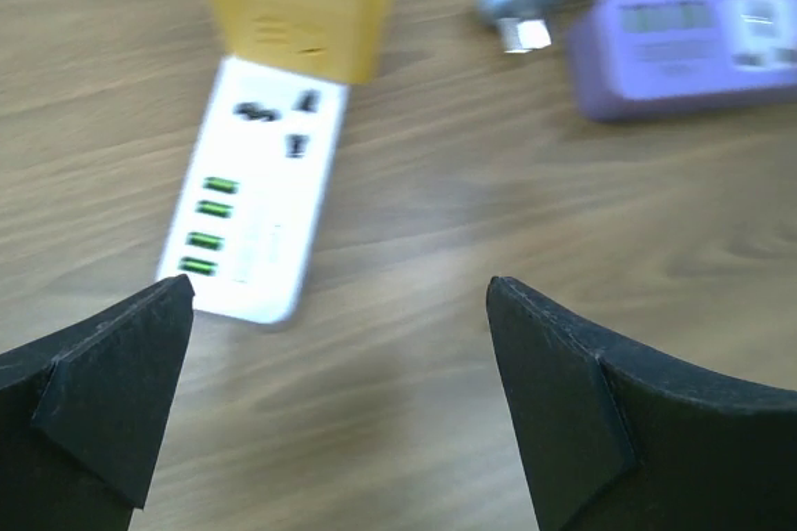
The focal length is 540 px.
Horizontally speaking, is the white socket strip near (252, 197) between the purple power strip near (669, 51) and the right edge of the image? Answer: No
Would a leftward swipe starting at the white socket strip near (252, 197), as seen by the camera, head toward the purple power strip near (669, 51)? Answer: No
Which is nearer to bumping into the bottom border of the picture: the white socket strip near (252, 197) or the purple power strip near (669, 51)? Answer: The white socket strip
